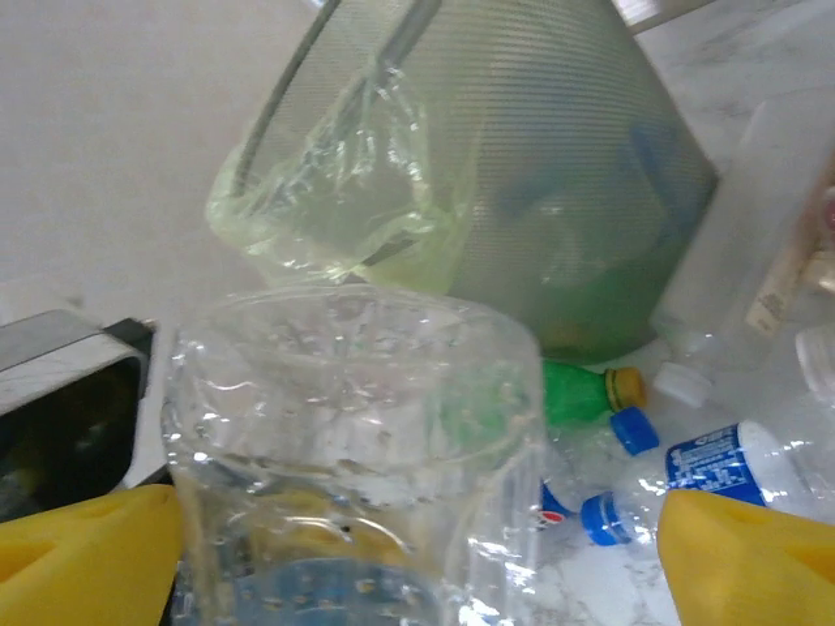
Is the blue label at column 714, row 463 closest to the right or left edge of the photo? Answer in JSON.
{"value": "right"}

Which side, right or left, should the arm veer to avoid clipping the blue label at column 714, row 463? Answer in JSON.
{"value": "left"}

